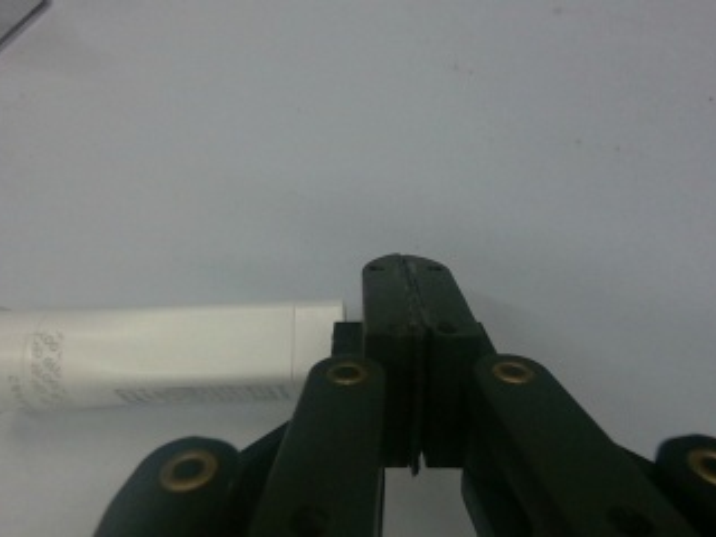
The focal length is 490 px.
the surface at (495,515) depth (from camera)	0.06 m.
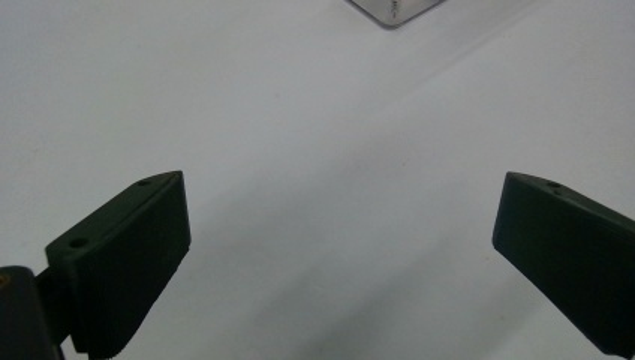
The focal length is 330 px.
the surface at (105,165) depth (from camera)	0.17 m.
